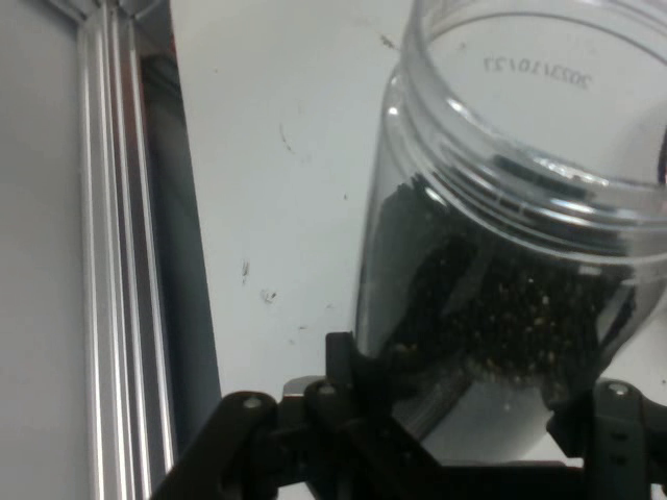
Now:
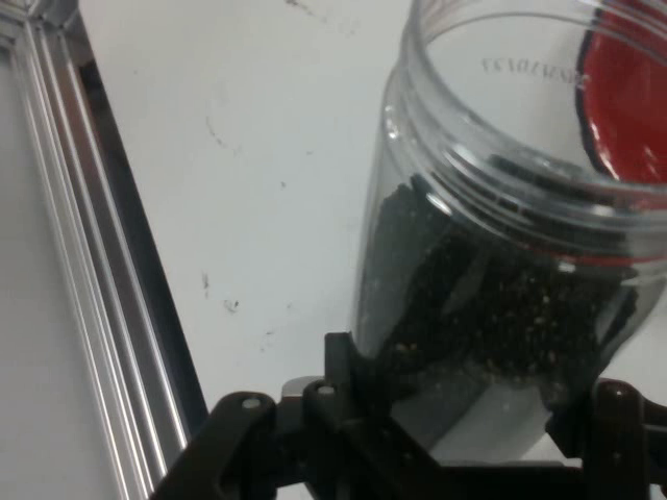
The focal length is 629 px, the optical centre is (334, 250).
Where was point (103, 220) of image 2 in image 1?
[135, 199]
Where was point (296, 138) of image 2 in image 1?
[368, 159]
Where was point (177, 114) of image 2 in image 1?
[251, 115]
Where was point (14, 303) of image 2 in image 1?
[33, 254]
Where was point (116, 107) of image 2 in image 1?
[187, 97]
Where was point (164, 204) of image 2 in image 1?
[217, 193]
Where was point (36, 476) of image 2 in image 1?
[19, 424]
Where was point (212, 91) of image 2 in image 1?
[291, 102]
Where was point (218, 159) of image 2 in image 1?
[284, 163]
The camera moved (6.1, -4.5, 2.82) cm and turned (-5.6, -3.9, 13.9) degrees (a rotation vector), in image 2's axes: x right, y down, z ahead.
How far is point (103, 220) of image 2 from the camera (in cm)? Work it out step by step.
Match in image 1: (135, 199)
Lens distortion: small
Corrected for the turn = (135, 199) rotated by (5.6, 3.9, -13.9) degrees = (166, 183)
Parallax in x = 166 - 103 = 63 px
Pixels from centre = 166 - 334 = -168 px
Depth = (focal length * move right - pixels from centre * move ahead) / parallax = (629 * 6.1 - (-168) * 2.82) / 63 = (3836.9 - (-473.76)) / 63 = 4310.66 / 63 = 68.4 cm
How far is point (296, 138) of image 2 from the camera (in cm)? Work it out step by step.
Match in image 1: (368, 159)
Lens distortion: small
Corrected for the turn = (368, 159) rotated by (5.6, 3.9, -13.9) degrees = (381, 84)
Parallax in x = 381 - 296 = 85 px
Pixels from centre = 381 - 334 = 47 px
Depth = (focal length * move right - pixels from centre * move ahead) / parallax = (629 * 6.1 - 47 * 2.82) / 85 = (3836.9 - 132.54) / 85 = 3704.36 / 85 = 43.6 cm
